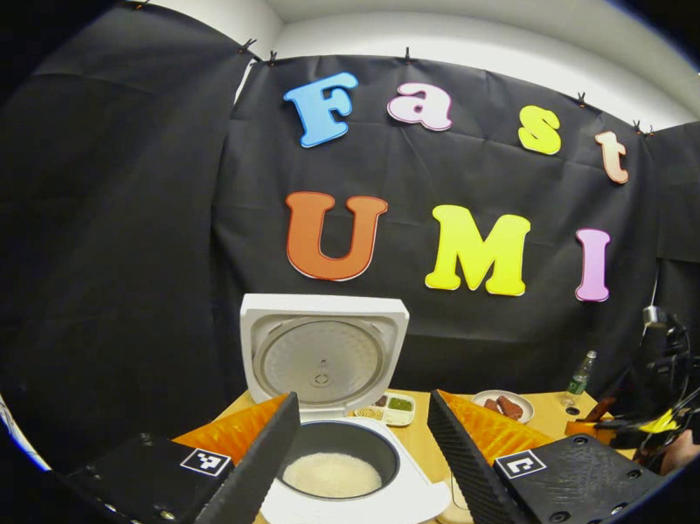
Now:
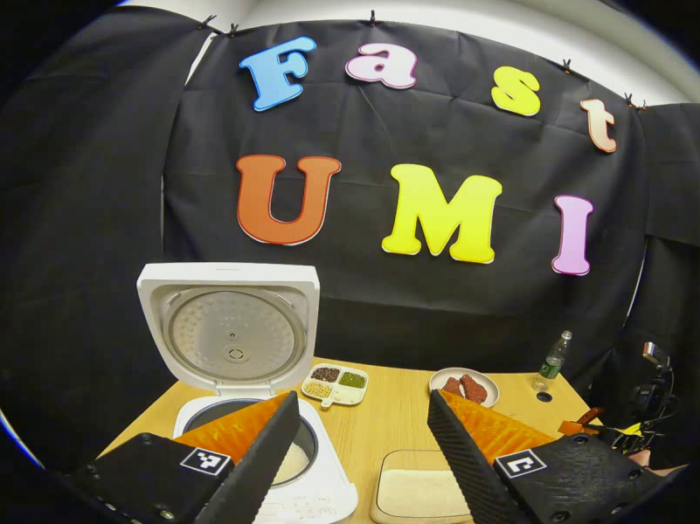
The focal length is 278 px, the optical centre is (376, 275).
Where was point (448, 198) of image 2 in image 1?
[484, 237]
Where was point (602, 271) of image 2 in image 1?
[620, 295]
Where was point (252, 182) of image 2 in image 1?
[302, 219]
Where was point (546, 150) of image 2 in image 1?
[567, 187]
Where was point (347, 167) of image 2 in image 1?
[392, 207]
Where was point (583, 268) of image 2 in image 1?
[603, 295]
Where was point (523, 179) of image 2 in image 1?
[548, 216]
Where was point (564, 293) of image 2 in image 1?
[587, 318]
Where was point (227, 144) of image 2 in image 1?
[276, 178]
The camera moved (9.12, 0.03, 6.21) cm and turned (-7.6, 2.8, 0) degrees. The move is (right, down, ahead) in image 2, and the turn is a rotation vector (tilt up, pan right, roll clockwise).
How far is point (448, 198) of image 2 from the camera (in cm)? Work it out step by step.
In image 1: (484, 237)
Lens distortion: too large to triangulate
Depth ≈ 74.0 cm
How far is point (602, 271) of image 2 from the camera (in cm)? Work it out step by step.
In image 1: (620, 295)
Lens distortion: too large to triangulate
Depth ≈ 71.6 cm
